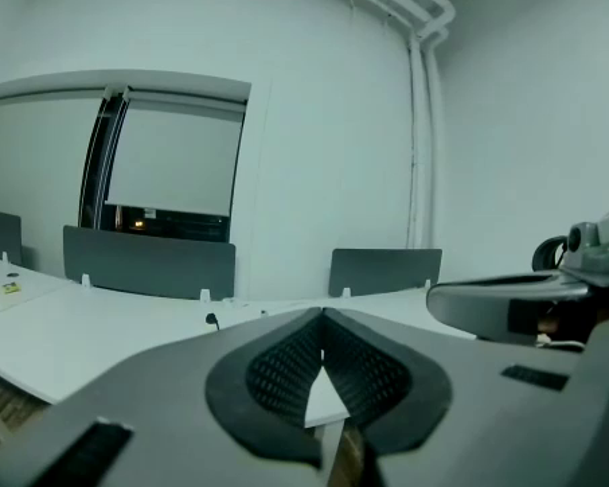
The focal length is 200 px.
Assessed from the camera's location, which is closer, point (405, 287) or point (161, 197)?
point (161, 197)

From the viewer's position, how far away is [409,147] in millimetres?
1146

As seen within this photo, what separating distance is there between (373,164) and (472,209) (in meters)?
0.73

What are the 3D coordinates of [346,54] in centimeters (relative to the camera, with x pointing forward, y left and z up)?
(91.6, -24.2, 116.6)

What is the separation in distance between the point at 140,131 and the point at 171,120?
0.592ft

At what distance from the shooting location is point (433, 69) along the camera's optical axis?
1.07 metres

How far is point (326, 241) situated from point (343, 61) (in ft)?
3.62

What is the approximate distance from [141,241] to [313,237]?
755mm

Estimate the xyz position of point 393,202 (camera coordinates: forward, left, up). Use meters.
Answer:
(1.147, -0.541, 0.242)

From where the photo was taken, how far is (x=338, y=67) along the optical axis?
3.003 ft

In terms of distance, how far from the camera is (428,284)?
1150 mm

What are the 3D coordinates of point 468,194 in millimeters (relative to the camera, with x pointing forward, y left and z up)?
(1061, -1072, 290)

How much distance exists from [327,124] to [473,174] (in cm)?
101.0

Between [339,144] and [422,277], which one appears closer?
[339,144]

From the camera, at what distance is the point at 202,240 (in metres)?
1.02

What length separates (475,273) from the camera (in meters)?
1.05

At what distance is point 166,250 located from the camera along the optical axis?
2.409ft

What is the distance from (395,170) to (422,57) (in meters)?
1.18

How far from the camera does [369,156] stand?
1.05 meters

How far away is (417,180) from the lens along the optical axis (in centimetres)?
113.5

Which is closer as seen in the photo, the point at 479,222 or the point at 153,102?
the point at 153,102
